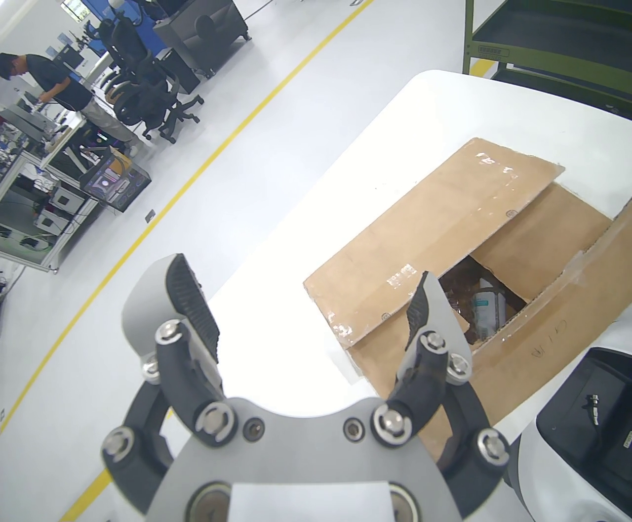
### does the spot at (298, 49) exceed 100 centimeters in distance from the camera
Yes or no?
yes

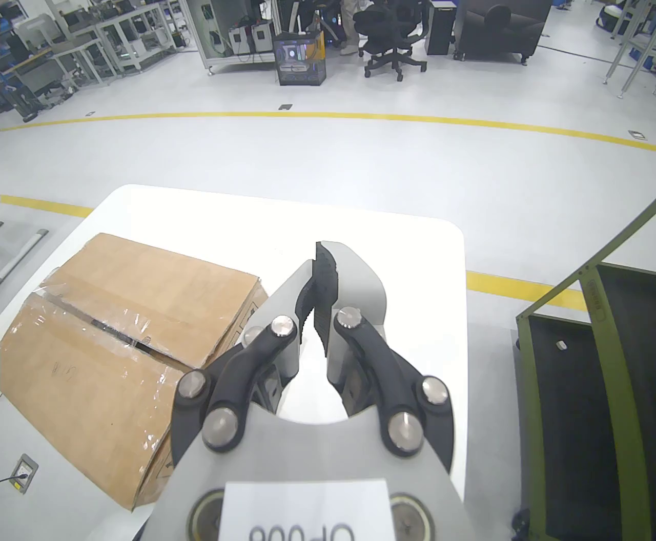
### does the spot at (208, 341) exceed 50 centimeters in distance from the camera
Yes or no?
no

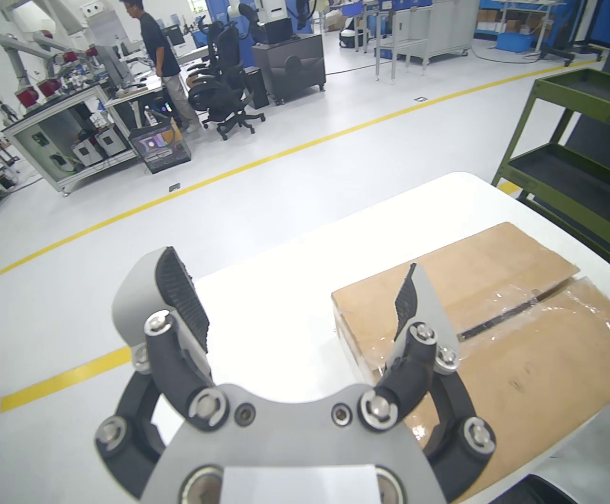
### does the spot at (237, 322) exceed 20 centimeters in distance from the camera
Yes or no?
yes

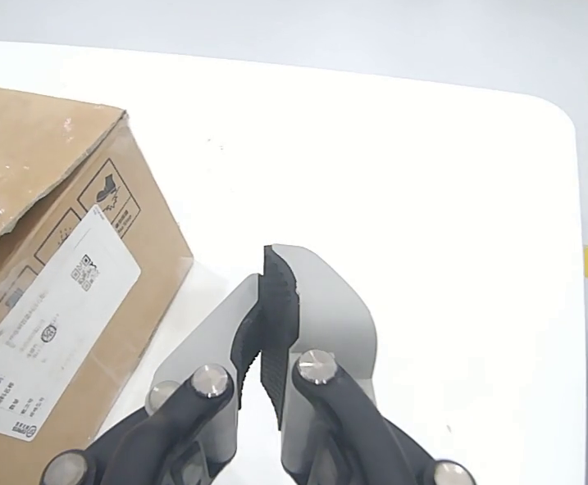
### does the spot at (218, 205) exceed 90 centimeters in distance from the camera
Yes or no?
no

